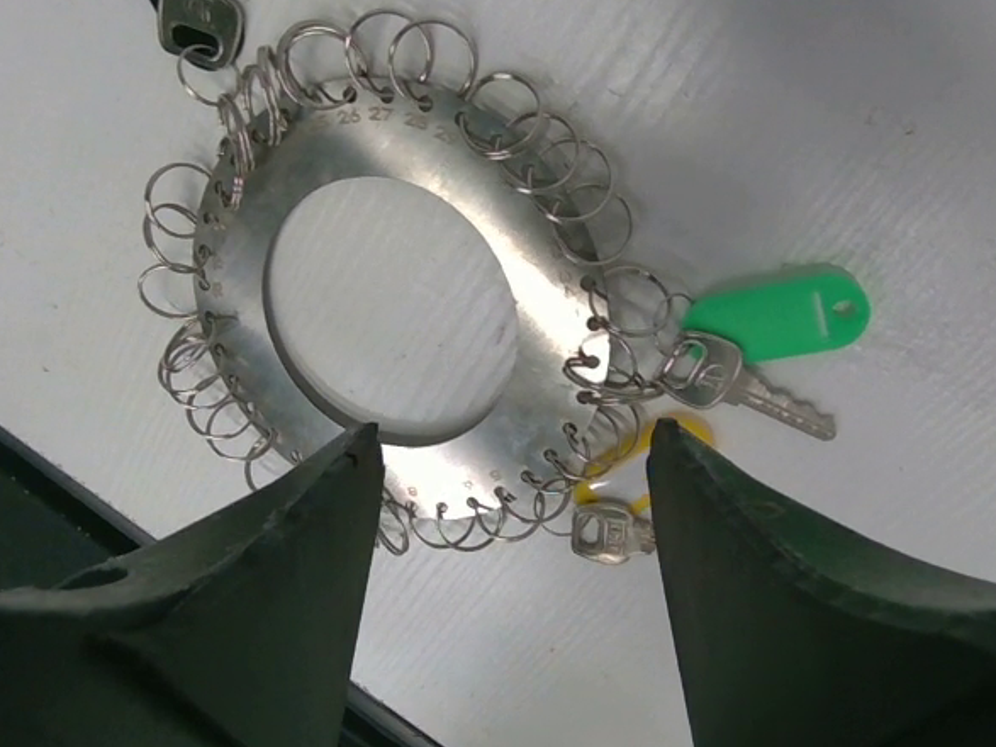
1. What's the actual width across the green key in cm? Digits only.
2.3
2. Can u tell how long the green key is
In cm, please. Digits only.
4.6
